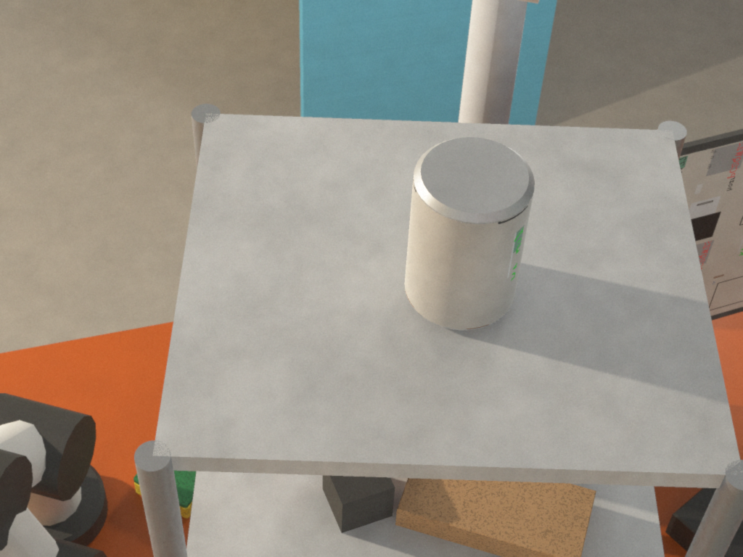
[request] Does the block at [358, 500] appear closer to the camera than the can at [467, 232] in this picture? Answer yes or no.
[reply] no
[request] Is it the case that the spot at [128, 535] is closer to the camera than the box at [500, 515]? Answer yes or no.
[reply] no
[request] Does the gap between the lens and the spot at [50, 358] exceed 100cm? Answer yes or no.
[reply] yes
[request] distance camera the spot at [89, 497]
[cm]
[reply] 137.5cm
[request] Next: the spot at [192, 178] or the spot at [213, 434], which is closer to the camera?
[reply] the spot at [213, 434]
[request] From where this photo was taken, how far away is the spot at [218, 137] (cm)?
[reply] 93.5cm
